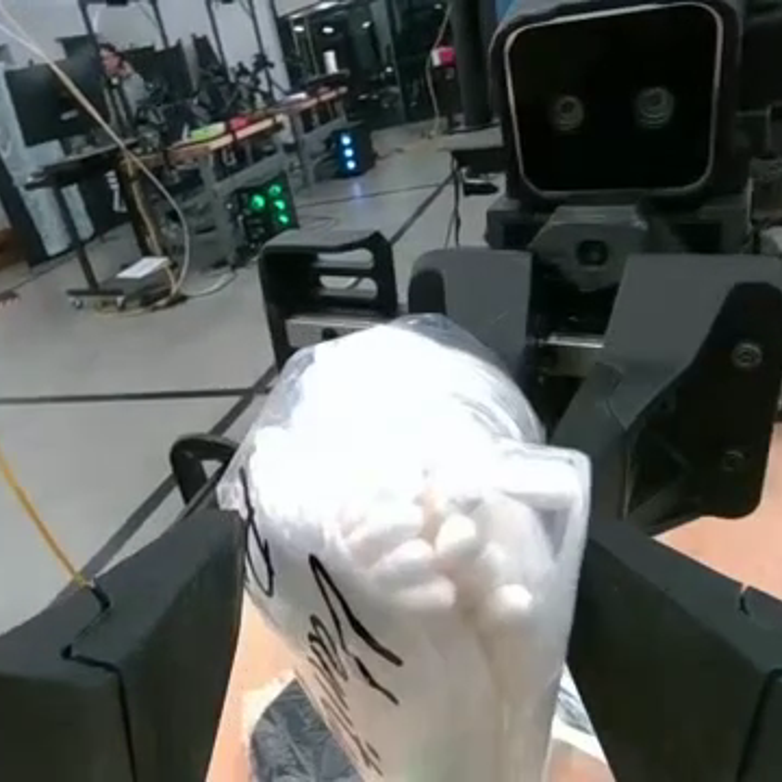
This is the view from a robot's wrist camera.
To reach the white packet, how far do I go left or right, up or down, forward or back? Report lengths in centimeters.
right 0.0, up 1.6, back 2.1

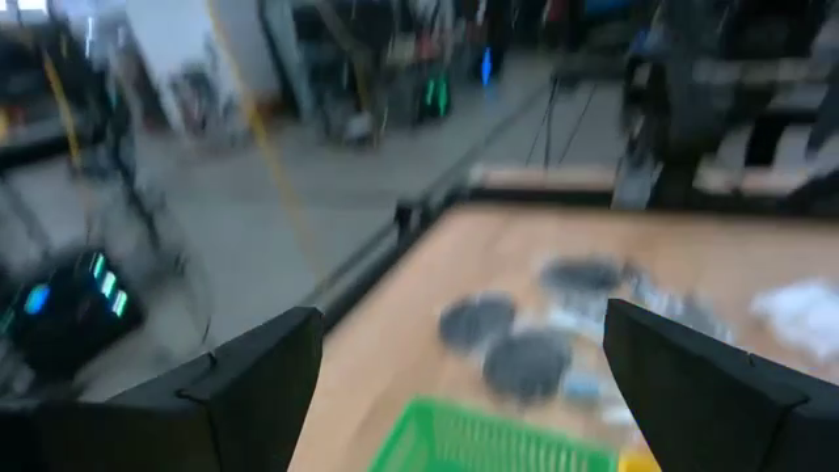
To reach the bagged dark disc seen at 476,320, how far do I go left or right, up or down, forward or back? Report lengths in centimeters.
right 5.0, down 19.6, forward 32.8

